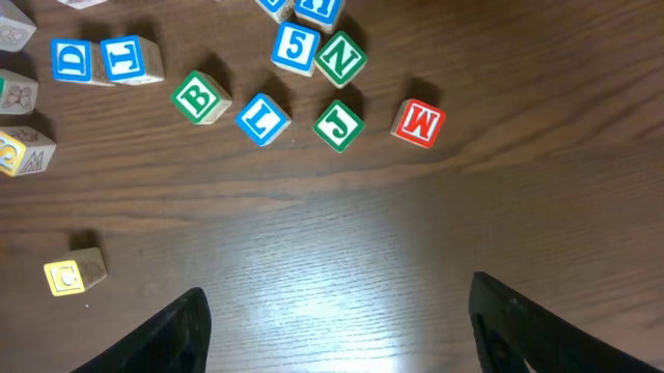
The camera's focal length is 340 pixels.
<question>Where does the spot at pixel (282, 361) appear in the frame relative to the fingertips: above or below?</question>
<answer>In the frame, the spot at pixel (282, 361) is below the fingertips.</answer>
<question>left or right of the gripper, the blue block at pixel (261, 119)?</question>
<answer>Relative to the gripper, the blue block at pixel (261, 119) is on the left.</answer>
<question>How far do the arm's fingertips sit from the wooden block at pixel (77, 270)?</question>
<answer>The wooden block at pixel (77, 270) lies roughly 0.292 m from the fingertips.</answer>
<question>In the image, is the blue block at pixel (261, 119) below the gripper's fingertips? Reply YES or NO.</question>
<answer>NO.</answer>
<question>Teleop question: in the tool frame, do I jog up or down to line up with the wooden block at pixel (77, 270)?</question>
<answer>For pointing at the wooden block at pixel (77, 270), the required vertical shift in the gripper's frame is down.</answer>
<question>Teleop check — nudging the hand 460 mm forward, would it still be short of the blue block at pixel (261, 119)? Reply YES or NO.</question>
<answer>NO</answer>
